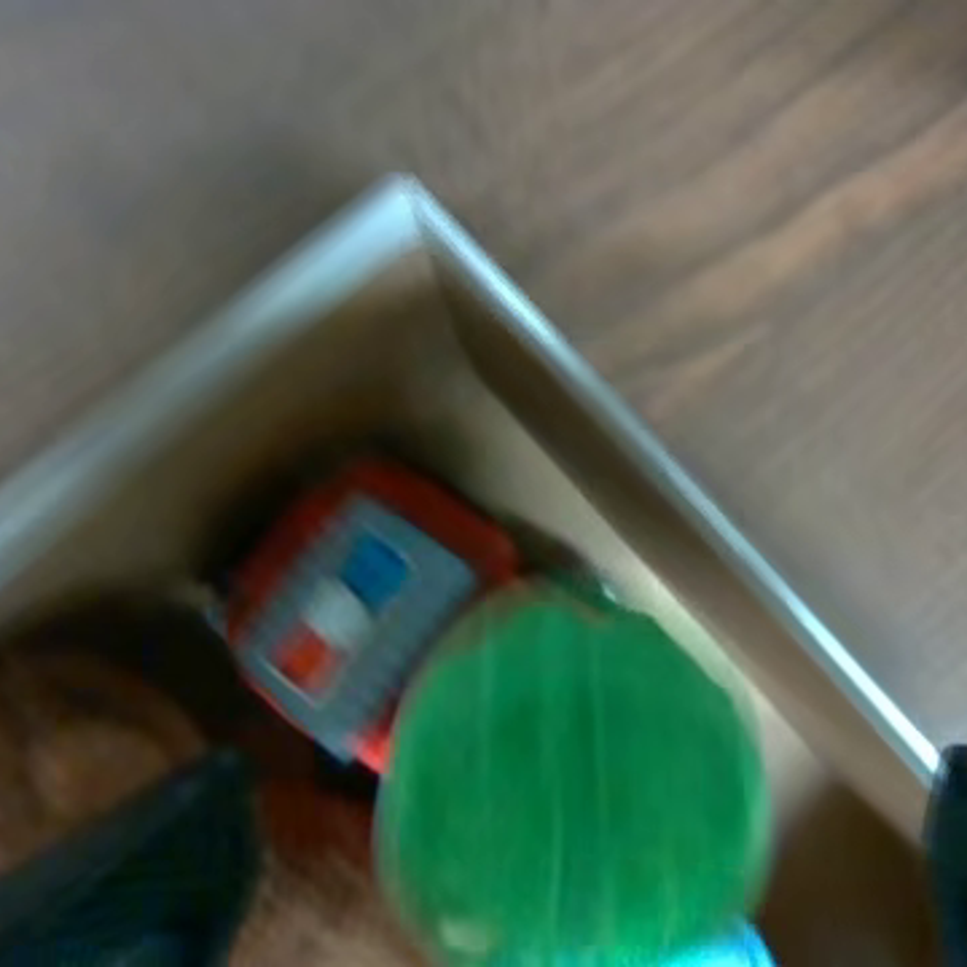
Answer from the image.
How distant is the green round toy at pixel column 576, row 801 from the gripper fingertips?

1.8 cm

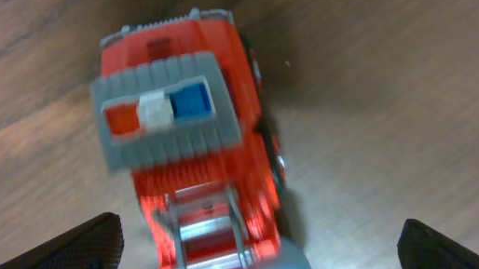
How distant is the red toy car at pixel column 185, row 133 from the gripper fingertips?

4.0 cm

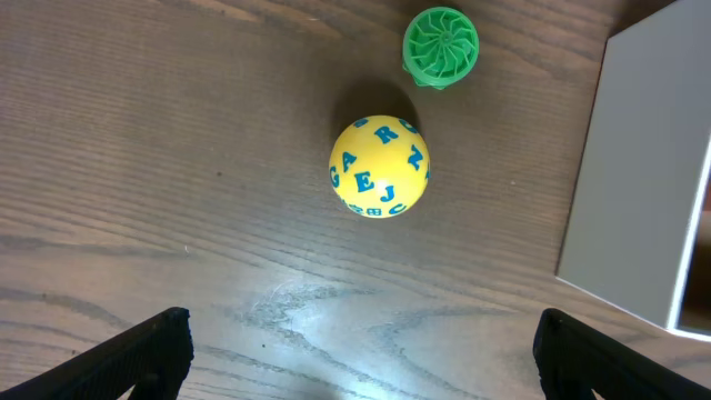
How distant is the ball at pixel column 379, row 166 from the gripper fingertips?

12.5 cm

